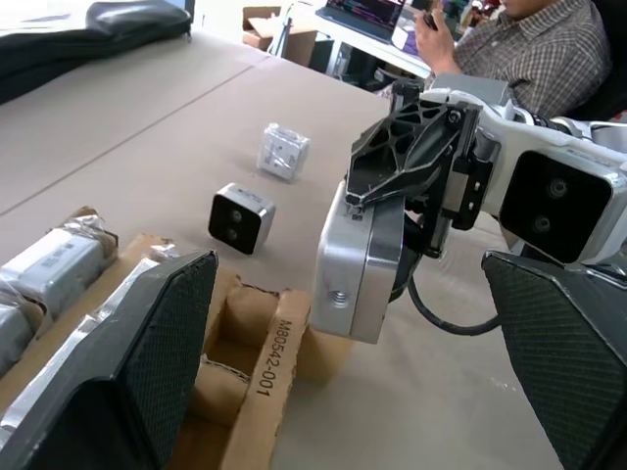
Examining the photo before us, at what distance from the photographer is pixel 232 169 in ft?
1.177

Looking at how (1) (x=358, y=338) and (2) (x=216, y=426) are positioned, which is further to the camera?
(2) (x=216, y=426)

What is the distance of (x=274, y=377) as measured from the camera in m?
0.166

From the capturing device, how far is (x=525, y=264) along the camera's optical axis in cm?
8.6

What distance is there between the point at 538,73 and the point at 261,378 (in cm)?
91.5

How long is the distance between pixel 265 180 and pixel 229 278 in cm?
17.5

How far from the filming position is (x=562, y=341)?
70 millimetres

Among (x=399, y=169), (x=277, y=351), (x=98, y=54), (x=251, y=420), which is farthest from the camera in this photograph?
(x=98, y=54)

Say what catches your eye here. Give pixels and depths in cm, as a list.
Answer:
- plaid shirt (528,48): 85.8 cm

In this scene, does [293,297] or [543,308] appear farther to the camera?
[293,297]

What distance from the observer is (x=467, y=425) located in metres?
0.224

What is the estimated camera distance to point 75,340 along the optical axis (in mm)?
142

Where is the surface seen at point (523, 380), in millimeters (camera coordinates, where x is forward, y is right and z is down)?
(84, 47, 32)

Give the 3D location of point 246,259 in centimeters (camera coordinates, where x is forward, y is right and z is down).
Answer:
(27.6, -4.9, 1.7)

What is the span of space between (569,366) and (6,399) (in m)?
0.162

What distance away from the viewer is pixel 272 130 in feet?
1.157

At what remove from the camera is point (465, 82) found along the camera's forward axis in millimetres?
206

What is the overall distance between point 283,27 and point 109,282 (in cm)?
149.2
